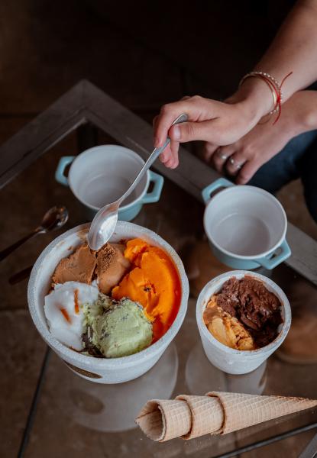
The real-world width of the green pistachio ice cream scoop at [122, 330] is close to 2.1 inches.
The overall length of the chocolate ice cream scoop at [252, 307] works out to 2.9 inches.
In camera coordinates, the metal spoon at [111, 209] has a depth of 32.8 inches.
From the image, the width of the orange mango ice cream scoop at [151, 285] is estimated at 2.6 inches.
